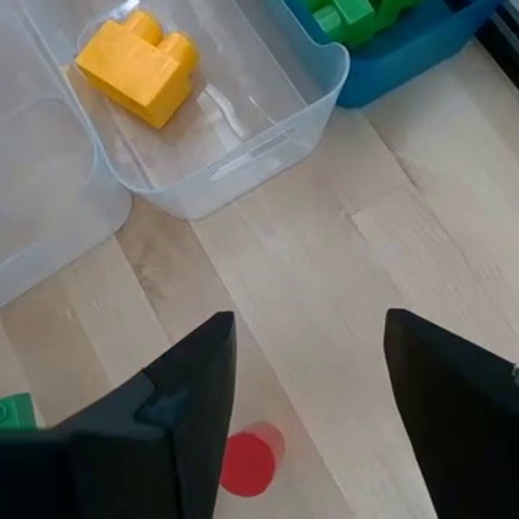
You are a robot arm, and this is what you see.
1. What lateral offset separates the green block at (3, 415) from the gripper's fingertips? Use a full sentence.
The horizontal offset in the image from the tool tip to the green block at (3, 415) is 6.6 inches left.
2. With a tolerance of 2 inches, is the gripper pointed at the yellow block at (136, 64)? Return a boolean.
False
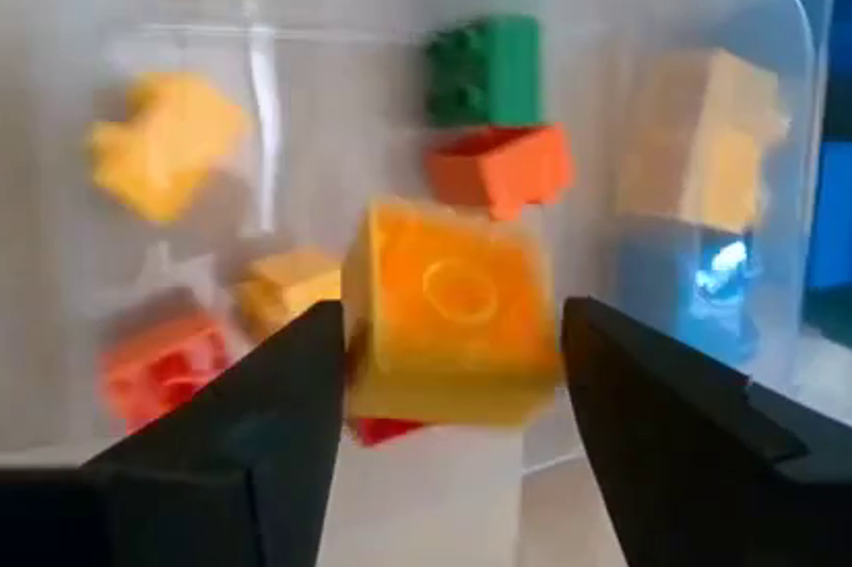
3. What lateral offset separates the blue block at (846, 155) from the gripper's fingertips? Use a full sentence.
The horizontal offset in the image from the tool tip to the blue block at (846, 155) is 7.5 inches right.
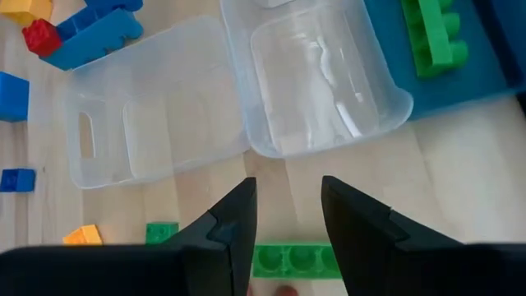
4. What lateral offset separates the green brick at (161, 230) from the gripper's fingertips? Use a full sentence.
The horizontal offset in the image from the tool tip to the green brick at (161, 230) is 5.1 inches left.
